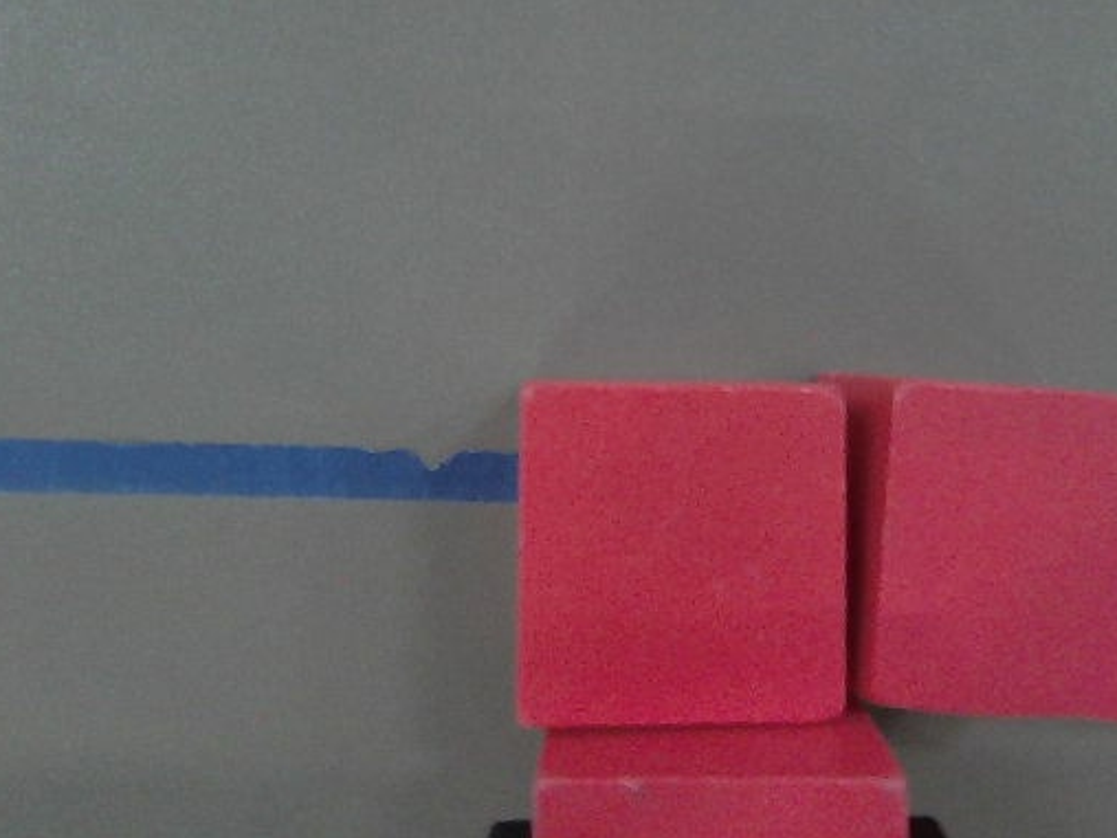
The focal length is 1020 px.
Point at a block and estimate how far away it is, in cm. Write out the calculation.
Pixel: (682, 504)
Opposite edges: (681, 383), (681, 722)
Apparent size = 722 - 383 = 339 px
Real size ~ 5.2 cm
Depth = focal length * real size / apparent size = 1020 * 5.2 / 339 = 15.6 cm
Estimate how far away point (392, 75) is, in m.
0.206
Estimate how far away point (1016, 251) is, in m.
0.214
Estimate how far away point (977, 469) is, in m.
0.159
